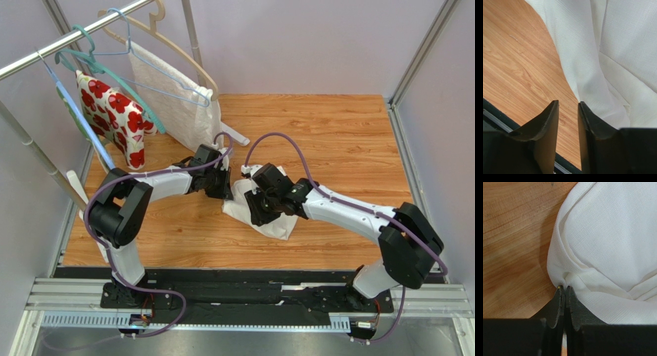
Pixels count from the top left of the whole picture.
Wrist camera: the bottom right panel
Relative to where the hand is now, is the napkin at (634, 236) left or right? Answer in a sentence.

Relative to my fingers, the napkin at (634, 236) is on my right.

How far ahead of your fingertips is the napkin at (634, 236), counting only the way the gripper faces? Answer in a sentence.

Depth-wise, along the approach, the napkin at (634, 236) lies in front of the fingers by 6.0 cm.

